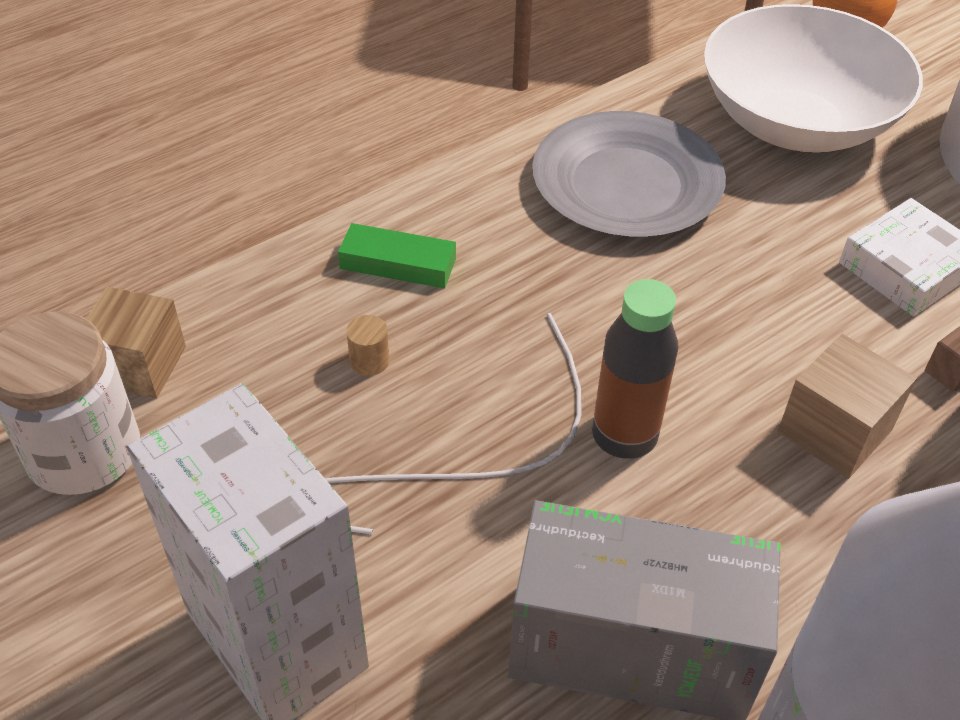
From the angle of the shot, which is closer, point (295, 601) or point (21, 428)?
point (295, 601)

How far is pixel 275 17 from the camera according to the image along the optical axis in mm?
2184

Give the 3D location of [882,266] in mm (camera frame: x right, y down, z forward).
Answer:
(292, -68, 832)

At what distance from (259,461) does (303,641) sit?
0.103 m

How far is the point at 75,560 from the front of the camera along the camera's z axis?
2.264 feet

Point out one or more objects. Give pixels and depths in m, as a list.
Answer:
- cylinder (368, 345): 0.764 m
- bottle (636, 371): 0.679 m

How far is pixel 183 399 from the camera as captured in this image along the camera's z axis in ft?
2.532

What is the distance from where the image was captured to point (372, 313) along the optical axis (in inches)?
32.51

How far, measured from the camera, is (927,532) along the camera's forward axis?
393mm

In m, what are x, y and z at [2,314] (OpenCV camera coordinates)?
(-0.698, -0.067, 1.674)

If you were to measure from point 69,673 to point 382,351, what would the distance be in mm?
279

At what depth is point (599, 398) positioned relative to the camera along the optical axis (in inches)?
28.51

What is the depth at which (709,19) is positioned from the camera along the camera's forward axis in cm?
220.2

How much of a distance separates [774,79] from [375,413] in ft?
1.624

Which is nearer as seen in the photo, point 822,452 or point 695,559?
point 695,559

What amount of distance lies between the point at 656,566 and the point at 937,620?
21.6 cm

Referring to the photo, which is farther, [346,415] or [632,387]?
[346,415]

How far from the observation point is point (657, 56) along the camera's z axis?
212.0 cm
